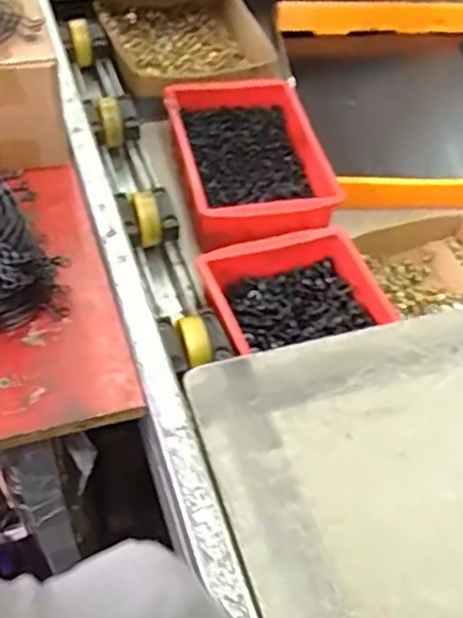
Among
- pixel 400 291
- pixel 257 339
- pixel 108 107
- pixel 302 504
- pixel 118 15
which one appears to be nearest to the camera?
pixel 302 504

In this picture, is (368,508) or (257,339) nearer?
(368,508)

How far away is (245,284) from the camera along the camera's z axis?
1.858ft

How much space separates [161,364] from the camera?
463mm

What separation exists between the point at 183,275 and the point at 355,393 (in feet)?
0.63

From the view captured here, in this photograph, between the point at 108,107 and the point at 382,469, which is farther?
the point at 108,107

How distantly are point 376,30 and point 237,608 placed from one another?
75.4 centimetres

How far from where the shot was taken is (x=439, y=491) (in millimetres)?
425

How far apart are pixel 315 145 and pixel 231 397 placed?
0.34 meters

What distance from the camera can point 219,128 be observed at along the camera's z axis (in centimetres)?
71.1

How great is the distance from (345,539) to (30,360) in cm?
24.0

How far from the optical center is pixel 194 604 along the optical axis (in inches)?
10.88

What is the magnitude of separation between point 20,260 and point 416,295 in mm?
337

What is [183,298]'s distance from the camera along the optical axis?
579 millimetres

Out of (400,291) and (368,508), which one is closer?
(368,508)

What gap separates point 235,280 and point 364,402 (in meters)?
0.16

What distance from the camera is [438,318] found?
0.52 m

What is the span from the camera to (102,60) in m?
0.76

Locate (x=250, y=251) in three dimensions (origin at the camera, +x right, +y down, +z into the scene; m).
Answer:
(0.015, -0.046, 0.559)

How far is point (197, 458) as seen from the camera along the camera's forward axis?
41.9 cm

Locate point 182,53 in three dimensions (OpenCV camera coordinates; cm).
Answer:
(-5.7, -29.1, 81.0)

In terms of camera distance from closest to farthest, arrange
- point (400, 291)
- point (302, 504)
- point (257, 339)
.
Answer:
point (302, 504)
point (257, 339)
point (400, 291)

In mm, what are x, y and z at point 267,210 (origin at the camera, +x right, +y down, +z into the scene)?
(31, -86, 613)
